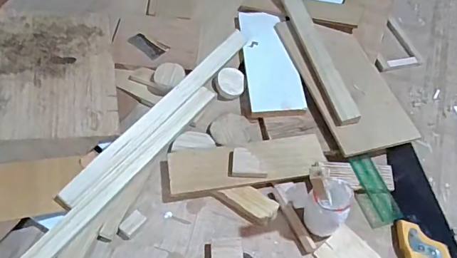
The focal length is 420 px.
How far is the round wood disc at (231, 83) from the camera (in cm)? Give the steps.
Opposite edges: (229, 67), (229, 99)
True size ≈ 6.7 cm
Apparent size = 99 − 67 = 32 px
Depth = focal length × true size ÷ apparent size = 420 × 6.7 ÷ 32 = 87.9 cm
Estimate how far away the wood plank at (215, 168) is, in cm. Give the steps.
Opposite edges: (168, 174), (324, 154)
True size ≈ 28.3 cm
Apparent size = √((324 − 168)² + (174 − 154)²) = 157 px
Depth = focal length × true size ÷ apparent size = 420 × 28.3 ÷ 157 = 75.7 cm
